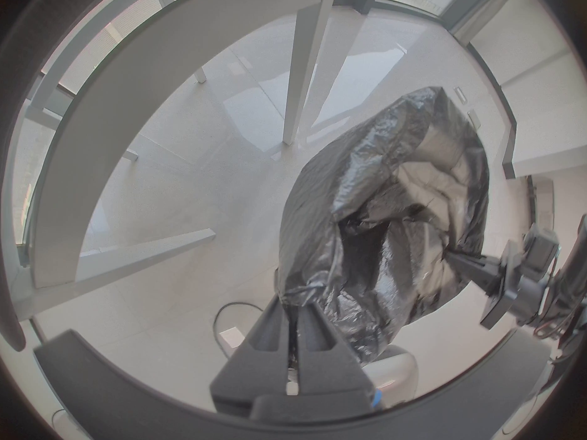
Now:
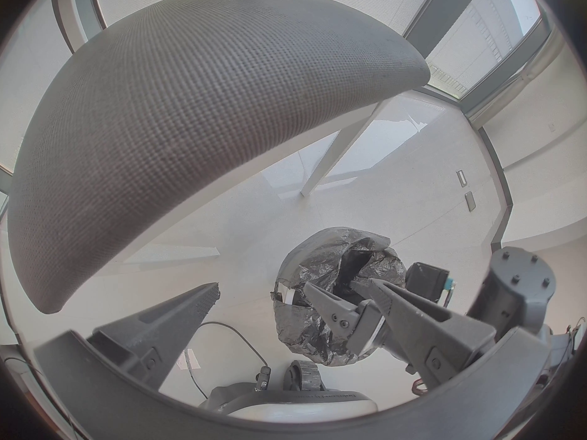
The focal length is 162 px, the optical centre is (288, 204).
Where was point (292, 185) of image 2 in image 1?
[272, 137]
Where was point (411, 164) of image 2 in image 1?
[404, 87]
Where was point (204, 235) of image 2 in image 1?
[195, 218]
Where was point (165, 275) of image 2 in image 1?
[172, 271]
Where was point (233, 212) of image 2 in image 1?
[216, 186]
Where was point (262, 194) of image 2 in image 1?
[242, 157]
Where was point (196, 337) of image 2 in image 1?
[221, 322]
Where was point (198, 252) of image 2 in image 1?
[182, 240]
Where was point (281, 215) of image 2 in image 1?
[269, 173]
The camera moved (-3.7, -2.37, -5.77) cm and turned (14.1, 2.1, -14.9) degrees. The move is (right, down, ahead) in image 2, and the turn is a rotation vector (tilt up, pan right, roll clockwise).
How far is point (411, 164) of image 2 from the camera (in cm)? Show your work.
Match in image 1: (404, 87)
Lens distortion: too large to triangulate
Depth by eye: about 64.9 cm
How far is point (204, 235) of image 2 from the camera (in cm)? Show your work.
Match in image 1: (195, 218)
Lens distortion: too large to triangulate
Depth by eye: about 43.5 cm
